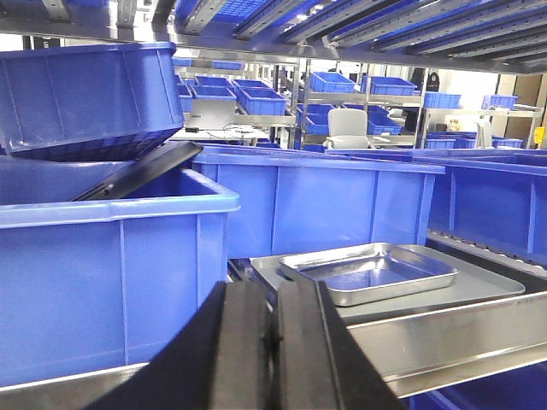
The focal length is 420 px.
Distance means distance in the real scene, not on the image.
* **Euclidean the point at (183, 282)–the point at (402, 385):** 26.9 cm.
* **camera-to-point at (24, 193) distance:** 76.2 cm.
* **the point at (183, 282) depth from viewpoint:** 43.4 cm.
